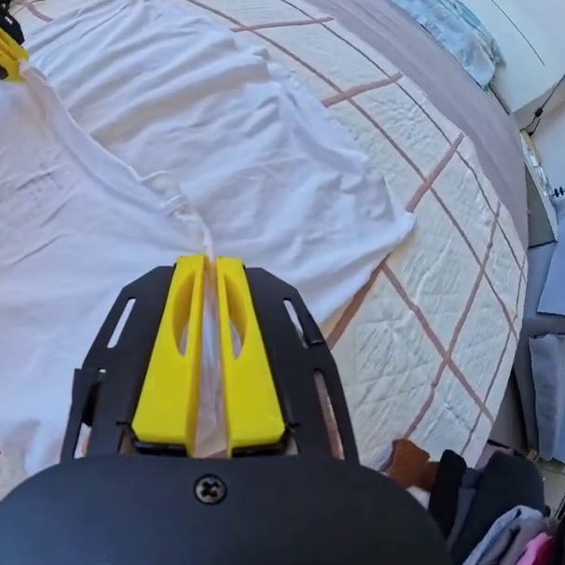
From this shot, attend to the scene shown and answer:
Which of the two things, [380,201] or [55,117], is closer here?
[55,117]

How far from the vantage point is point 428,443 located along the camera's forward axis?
30.1 centimetres

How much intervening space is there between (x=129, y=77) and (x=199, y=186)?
17.1 centimetres

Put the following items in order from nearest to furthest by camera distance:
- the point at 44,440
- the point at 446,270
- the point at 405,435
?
the point at 44,440
the point at 405,435
the point at 446,270

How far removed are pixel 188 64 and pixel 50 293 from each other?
0.991 feet

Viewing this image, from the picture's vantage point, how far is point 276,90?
0.929ft

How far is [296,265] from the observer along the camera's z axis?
0.249 meters

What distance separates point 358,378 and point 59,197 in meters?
0.341

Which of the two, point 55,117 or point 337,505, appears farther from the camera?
point 55,117

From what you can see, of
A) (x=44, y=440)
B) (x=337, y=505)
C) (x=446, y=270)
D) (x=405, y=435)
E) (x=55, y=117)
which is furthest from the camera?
(x=446, y=270)

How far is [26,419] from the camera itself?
0.125 meters

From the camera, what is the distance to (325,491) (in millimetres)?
46

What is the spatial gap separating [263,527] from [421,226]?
38.3cm

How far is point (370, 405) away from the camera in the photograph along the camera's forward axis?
0.266 m

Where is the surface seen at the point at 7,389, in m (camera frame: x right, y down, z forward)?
(-0.229, 0.093, 0.127)

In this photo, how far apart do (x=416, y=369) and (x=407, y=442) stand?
0.087 m

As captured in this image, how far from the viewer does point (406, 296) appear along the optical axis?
30.6 centimetres

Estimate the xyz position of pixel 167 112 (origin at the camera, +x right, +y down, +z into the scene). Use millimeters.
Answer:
(-109, -180, 221)

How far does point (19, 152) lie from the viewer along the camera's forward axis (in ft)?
0.478

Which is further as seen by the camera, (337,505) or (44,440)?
(44,440)

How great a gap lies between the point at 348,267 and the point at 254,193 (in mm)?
121

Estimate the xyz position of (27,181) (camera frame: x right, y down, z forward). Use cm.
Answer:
(-22.2, -9.9, 14.9)

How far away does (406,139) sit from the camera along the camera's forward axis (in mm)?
373
